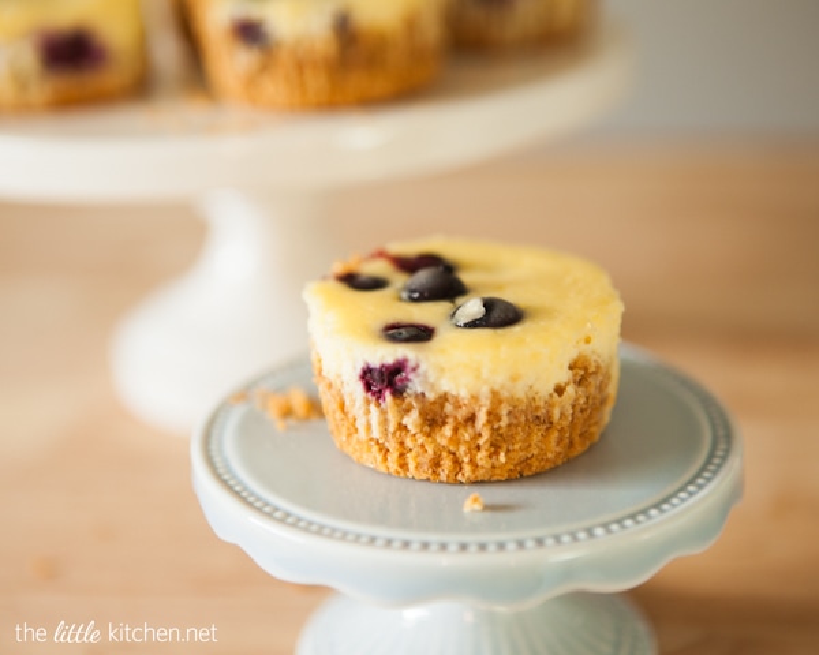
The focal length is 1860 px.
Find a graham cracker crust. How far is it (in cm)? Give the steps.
Pixel: (474, 427)
Edge pixels: (335, 438), (608, 419)
Size in the image = sqrt((608 - 335)^2 + (438 - 419)^2) = 274 px
True size: about 6.0 cm
Depth = focal length * true size / size in the image = 1860 * 6.0 / 274 = 40.7 cm
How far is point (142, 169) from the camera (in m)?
0.509
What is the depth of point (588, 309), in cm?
41.4
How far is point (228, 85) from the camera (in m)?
0.564
